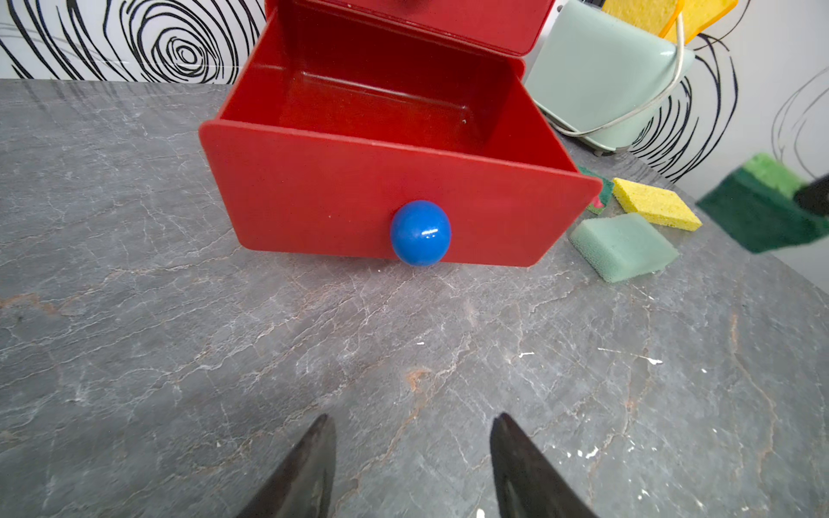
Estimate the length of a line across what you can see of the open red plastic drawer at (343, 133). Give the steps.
Actual size ≈ 18.8 cm
Endpoints: (199, 133), (554, 133)
Size in pixels = 554 - 199 = 355 px
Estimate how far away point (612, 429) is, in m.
0.22
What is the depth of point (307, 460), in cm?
7.2
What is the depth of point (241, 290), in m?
0.22
